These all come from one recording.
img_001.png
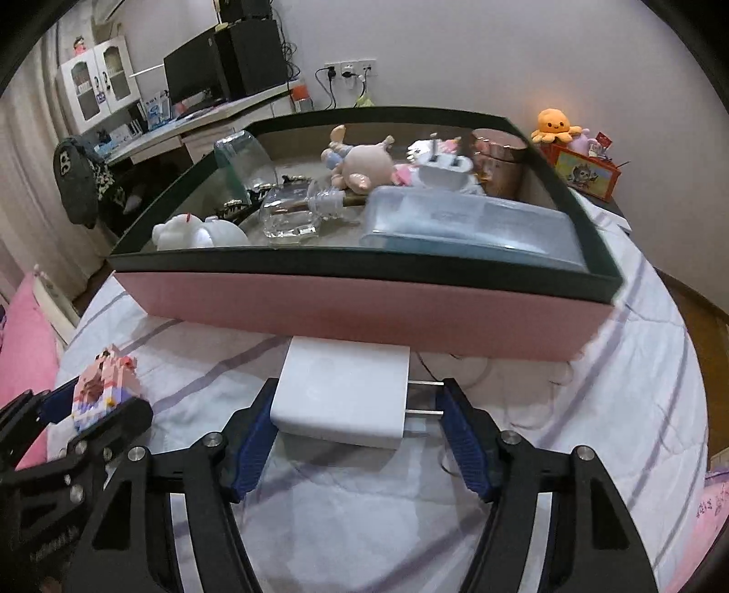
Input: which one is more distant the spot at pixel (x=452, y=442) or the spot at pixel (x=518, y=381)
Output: the spot at pixel (x=518, y=381)
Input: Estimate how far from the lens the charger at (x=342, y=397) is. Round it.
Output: 10 cm
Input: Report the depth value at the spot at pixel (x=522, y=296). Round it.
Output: 9 cm
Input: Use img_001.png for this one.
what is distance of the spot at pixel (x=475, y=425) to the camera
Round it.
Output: 8 cm
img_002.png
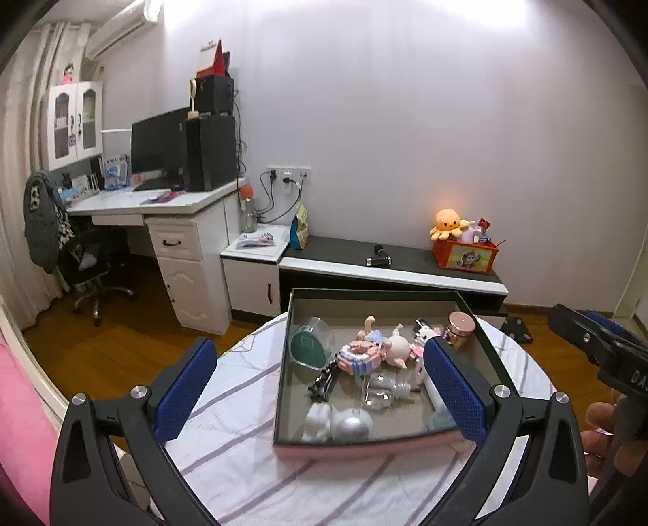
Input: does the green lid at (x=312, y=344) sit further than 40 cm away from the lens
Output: no
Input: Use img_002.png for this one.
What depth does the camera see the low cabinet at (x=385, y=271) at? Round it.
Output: 113 cm
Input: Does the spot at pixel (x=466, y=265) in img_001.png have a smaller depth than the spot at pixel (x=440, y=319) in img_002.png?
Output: yes
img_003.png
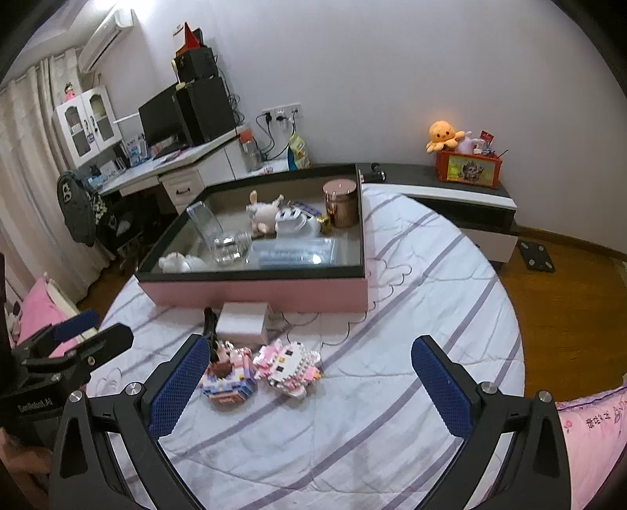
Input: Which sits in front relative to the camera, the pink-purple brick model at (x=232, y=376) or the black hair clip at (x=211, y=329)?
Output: the pink-purple brick model
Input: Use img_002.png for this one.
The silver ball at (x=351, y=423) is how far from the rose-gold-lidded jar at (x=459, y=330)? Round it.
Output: 20 cm
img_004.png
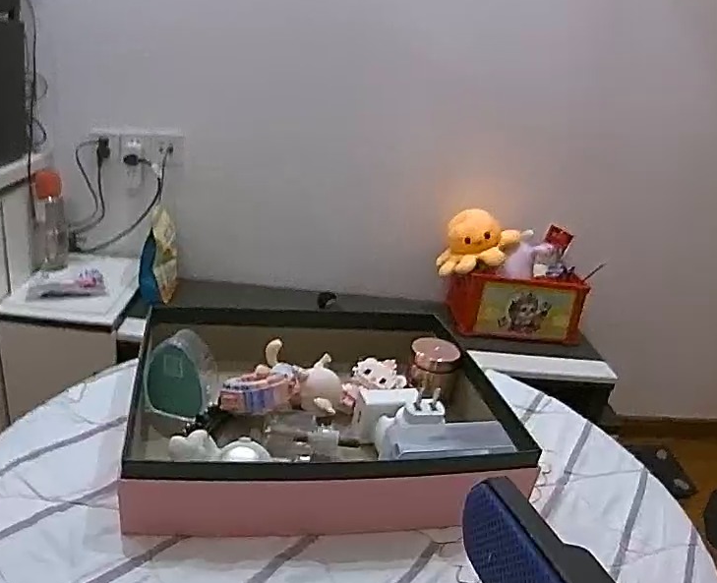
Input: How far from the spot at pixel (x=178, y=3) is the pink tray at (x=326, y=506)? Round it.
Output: 136 cm
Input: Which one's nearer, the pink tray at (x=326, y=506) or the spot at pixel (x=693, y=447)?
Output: the pink tray at (x=326, y=506)
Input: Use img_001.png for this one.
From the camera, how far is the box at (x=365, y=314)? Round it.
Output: 11 cm
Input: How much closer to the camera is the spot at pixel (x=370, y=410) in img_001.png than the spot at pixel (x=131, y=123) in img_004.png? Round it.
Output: 134 cm
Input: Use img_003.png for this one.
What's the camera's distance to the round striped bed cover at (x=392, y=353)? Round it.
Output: 19 cm
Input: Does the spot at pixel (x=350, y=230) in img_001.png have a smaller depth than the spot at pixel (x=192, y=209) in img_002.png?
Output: yes
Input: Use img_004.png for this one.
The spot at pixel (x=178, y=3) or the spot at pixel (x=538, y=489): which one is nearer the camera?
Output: the spot at pixel (x=538, y=489)
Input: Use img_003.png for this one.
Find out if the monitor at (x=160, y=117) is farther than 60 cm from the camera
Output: yes
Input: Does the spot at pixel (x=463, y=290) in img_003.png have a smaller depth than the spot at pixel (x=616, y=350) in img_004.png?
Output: yes
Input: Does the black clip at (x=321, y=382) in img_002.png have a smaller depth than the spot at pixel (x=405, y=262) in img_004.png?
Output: yes
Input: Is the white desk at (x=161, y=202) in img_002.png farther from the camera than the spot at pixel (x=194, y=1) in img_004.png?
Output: no
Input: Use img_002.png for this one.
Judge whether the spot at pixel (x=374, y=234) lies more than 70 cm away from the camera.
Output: yes
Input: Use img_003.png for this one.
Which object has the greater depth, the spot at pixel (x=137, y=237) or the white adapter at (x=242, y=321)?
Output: the spot at pixel (x=137, y=237)
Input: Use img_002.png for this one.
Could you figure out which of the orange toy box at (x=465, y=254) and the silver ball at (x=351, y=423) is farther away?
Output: the orange toy box
